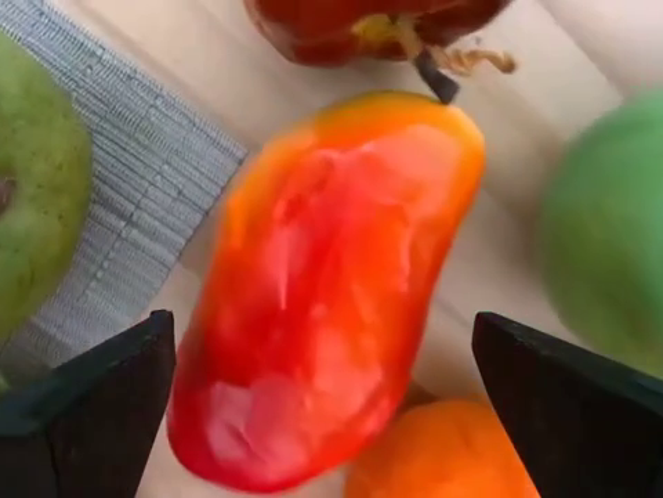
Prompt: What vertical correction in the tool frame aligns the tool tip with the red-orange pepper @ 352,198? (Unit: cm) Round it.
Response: 4 up

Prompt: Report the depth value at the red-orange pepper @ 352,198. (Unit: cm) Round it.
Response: 9

